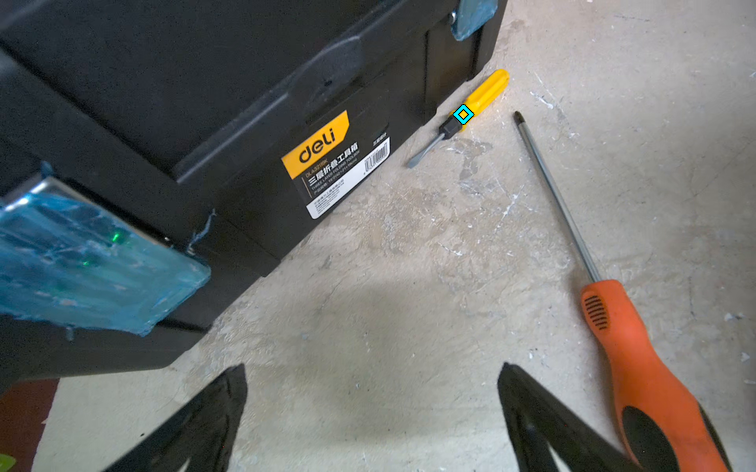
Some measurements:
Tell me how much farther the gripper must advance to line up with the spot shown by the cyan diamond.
18 cm
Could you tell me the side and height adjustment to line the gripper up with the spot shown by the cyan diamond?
8 cm to the right / 7 cm up
